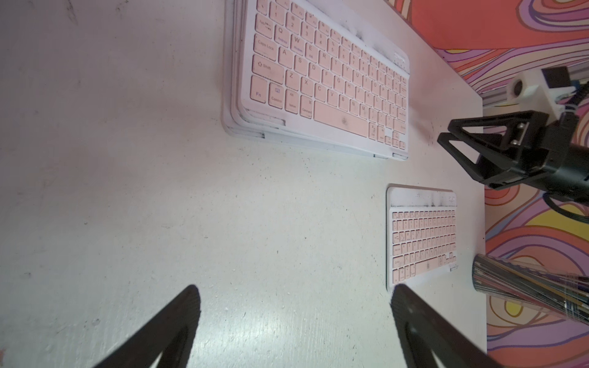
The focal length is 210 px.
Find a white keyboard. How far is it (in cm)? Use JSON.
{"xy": [317, 88], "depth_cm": 20.6}
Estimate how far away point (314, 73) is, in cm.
20.4
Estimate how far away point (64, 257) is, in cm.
12.7
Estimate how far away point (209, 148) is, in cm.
17.7
